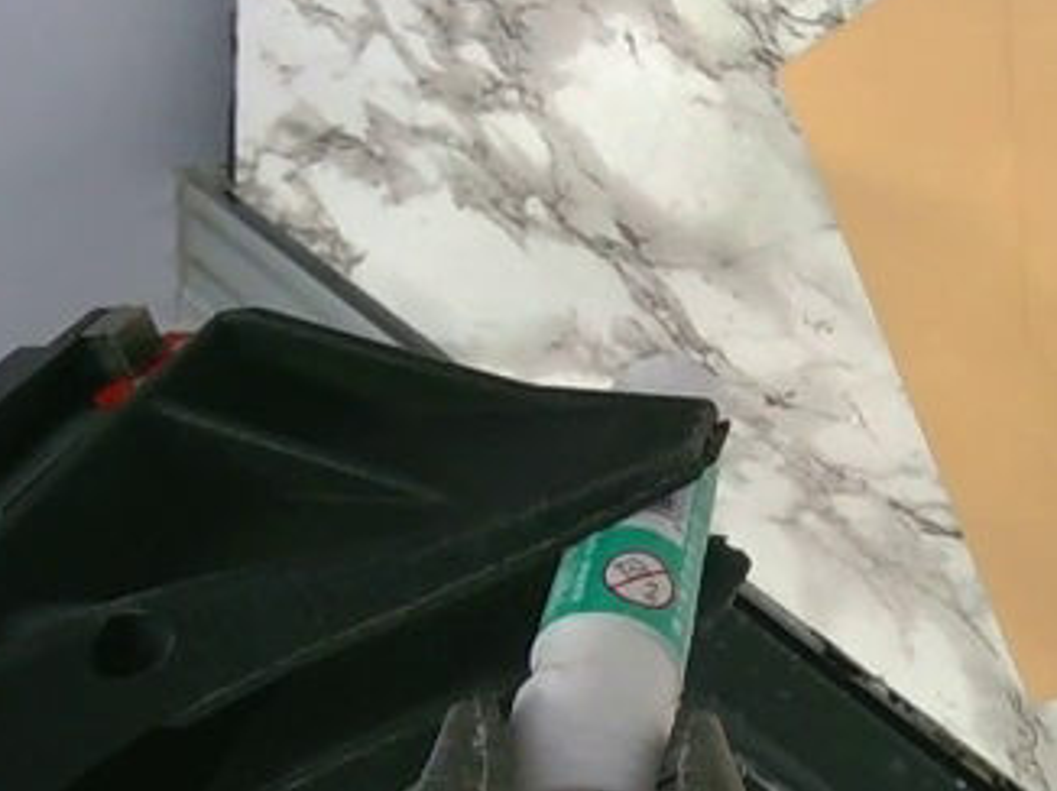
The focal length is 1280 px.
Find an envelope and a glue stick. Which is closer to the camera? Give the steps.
Envelope: at (997, 150), depth ≈ 36.1 cm
Glue stick: at (594, 711), depth ≈ 14.5 cm
Comparison: 14.5 < 36.1
Closer: glue stick
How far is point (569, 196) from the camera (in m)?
0.496
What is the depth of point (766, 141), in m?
0.421
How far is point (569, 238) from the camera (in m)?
0.503
